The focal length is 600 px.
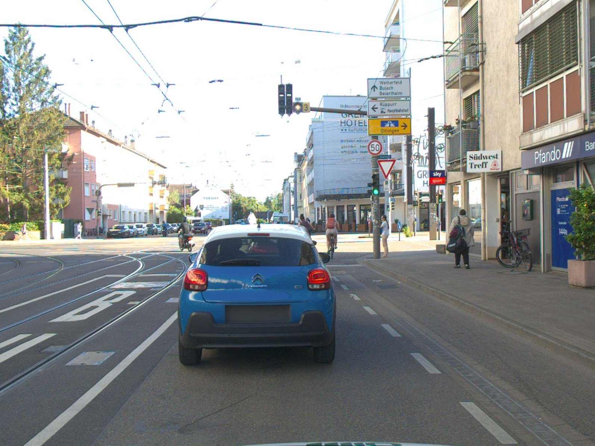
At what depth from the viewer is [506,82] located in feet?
55.8

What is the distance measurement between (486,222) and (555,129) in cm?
625

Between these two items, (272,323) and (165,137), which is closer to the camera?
(272,323)

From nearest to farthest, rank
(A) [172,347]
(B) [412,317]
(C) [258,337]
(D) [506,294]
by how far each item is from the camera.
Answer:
1. (C) [258,337]
2. (A) [172,347]
3. (B) [412,317]
4. (D) [506,294]

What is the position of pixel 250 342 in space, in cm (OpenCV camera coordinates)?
(-46, 113, 602)

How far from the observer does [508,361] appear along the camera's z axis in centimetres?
649

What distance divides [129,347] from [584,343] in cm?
544

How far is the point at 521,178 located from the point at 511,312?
8.21 metres

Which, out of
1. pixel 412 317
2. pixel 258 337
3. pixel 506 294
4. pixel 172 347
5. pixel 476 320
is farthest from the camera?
pixel 506 294

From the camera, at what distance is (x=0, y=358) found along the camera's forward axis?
6.98 metres

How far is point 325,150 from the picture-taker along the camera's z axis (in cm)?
7385

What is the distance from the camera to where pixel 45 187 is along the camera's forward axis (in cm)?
6952

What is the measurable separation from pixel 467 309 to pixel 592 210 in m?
3.32

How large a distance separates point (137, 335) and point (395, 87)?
56.3 ft

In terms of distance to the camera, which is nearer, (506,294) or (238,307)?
(238,307)

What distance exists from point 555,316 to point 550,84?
21.1 feet

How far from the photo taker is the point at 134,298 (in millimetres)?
12328

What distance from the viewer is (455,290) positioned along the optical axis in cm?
1194

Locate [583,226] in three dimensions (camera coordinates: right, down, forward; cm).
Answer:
(546, 6, 1124)

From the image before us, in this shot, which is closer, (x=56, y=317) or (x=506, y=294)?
(x=56, y=317)

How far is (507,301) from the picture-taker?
10025 mm

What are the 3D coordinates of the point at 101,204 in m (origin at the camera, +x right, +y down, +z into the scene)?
(-24.59, -2.23, 76.56)

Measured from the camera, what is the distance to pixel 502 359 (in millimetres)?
6619
